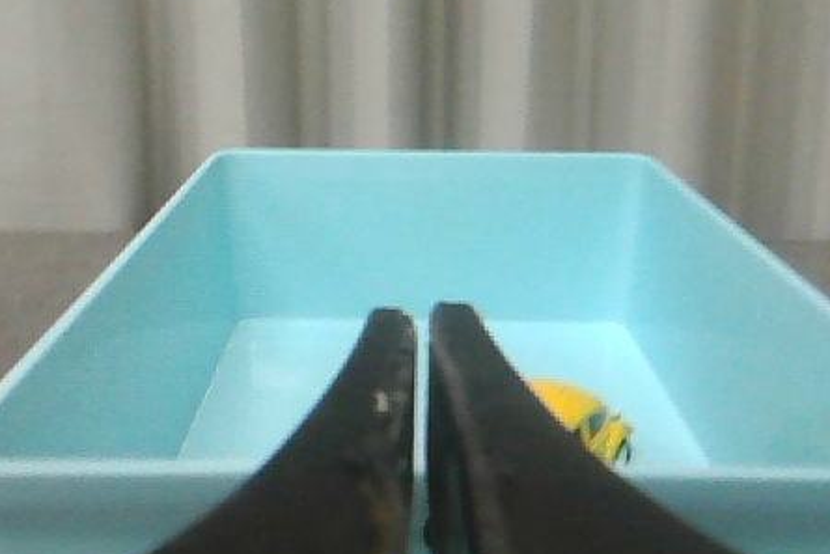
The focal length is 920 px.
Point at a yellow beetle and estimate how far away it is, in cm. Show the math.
Position in the image: (582, 411)
Opposite edges: (539, 379), (629, 454)
Apparent span = sqrt((629 - 539)^2 + (454 - 379)^2) = 117 px
Real span: about 4.5 cm
Distance from the camera = focal length * real span / apparent span = 920 * 4.5 / 117 = 35.4 cm
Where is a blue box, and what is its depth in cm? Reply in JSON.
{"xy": [793, 435], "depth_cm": 30.7}
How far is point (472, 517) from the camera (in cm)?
6.7
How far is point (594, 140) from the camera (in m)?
0.739
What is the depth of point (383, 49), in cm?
68.1
